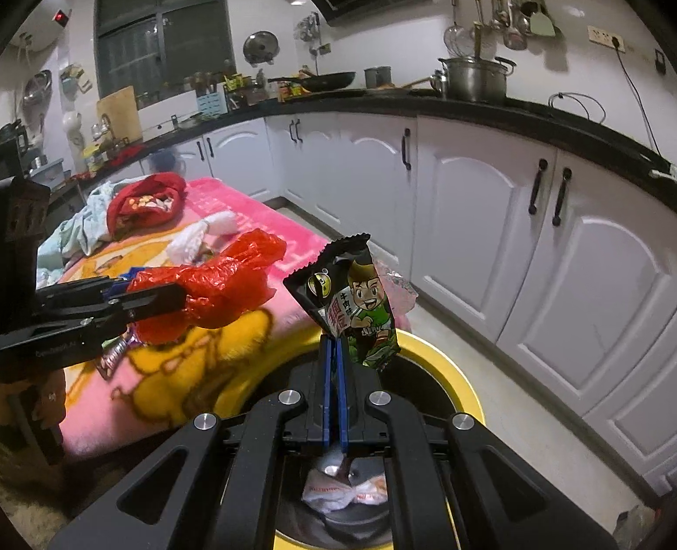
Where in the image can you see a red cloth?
(143, 205)

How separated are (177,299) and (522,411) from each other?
897mm

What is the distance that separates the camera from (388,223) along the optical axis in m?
0.947

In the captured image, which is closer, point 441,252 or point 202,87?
point 441,252

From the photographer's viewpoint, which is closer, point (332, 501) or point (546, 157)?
point (332, 501)

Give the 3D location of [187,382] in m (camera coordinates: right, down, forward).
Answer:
(-0.148, 0.106, 0.219)

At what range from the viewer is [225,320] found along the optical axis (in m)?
0.162

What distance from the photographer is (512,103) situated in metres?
0.687

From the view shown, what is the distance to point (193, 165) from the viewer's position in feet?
4.464

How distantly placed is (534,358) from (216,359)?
76.3cm

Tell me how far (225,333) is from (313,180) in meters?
1.183

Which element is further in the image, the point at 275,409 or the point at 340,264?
the point at 340,264

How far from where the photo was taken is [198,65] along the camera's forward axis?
56.24 inches

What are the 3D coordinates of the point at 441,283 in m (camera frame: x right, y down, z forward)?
(0.339, 0.027, 0.837)

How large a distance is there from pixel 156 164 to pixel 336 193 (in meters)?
1.075

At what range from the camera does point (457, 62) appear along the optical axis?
63.6 centimetres

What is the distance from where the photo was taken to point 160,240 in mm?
460

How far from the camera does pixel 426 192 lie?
725 mm

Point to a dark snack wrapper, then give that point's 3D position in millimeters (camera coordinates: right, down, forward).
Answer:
(349, 293), at (5, 8, 121)
